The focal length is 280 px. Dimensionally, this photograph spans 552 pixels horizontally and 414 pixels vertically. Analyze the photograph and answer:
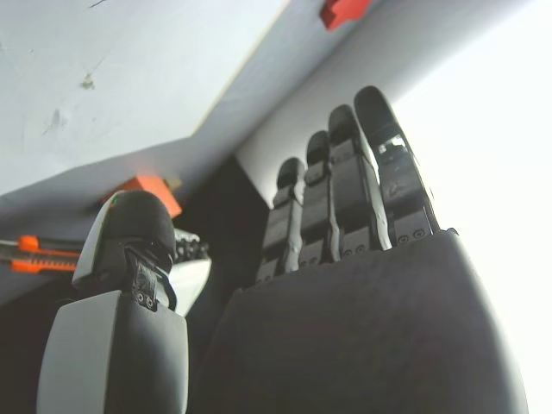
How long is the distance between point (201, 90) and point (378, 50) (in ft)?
0.709

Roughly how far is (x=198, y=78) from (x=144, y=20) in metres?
0.085

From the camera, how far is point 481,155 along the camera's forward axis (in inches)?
13.70

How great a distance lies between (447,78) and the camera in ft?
1.051

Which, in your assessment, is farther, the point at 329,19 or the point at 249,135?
the point at 249,135

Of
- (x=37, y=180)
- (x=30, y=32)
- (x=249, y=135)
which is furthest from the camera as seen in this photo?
(x=249, y=135)

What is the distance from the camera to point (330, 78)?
1.237ft

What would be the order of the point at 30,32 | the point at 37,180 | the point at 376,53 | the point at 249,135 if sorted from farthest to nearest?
1. the point at 249,135
2. the point at 376,53
3. the point at 37,180
4. the point at 30,32

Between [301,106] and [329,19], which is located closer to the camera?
[329,19]

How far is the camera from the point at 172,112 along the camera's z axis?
261 mm

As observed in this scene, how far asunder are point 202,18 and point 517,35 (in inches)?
11.87

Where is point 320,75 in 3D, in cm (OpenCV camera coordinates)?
(3.4, -19.5, 38.1)

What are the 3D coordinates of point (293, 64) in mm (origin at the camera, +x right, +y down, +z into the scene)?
(-2, -179, 325)

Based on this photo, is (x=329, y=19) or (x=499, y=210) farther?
(x=499, y=210)

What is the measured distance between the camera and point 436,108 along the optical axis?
0.342m

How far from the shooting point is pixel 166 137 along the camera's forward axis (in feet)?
0.989

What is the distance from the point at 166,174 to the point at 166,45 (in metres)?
0.266

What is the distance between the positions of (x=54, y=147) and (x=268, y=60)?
19.8 centimetres

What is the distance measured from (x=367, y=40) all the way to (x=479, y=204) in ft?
0.834

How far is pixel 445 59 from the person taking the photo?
1.021 ft

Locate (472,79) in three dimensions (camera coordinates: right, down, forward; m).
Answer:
(0.196, -0.156, 0.311)

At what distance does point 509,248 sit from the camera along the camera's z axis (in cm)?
38.6

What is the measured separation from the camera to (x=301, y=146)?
45.0 centimetres
